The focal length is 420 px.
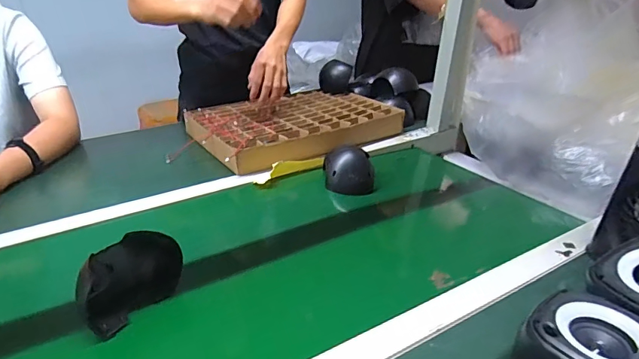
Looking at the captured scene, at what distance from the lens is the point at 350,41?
7.124 ft

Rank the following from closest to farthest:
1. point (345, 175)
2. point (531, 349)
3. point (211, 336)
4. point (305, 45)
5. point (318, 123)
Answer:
point (531, 349) < point (345, 175) < point (318, 123) < point (211, 336) < point (305, 45)

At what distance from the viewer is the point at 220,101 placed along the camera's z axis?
1.06 metres

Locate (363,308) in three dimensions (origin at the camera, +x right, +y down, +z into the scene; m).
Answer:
(0.114, 0.351, 1.145)

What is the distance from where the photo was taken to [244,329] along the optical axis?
1.12 meters

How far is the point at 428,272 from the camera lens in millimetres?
1140

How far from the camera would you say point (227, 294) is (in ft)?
3.70

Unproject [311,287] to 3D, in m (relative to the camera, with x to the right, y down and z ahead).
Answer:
(-0.025, 0.300, 1.158)

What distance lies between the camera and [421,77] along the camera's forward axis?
1324 mm

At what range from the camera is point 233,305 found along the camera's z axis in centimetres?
112.5

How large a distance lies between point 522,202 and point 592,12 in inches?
17.74

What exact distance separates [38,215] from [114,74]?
146.8cm

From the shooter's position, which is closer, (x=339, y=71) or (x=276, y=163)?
(x=276, y=163)

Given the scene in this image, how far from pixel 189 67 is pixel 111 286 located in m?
0.71

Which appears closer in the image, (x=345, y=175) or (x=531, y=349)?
(x=531, y=349)

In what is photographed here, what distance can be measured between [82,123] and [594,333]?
7.520ft

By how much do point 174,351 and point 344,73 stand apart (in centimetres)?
84.8

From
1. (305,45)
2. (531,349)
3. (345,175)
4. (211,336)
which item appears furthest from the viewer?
(305,45)

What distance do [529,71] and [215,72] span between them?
0.76 meters

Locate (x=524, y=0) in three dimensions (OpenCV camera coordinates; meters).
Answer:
(0.586, -0.516, 1.301)

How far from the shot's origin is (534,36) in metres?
1.20

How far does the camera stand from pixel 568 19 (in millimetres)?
1033

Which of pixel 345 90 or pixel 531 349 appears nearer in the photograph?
pixel 531 349
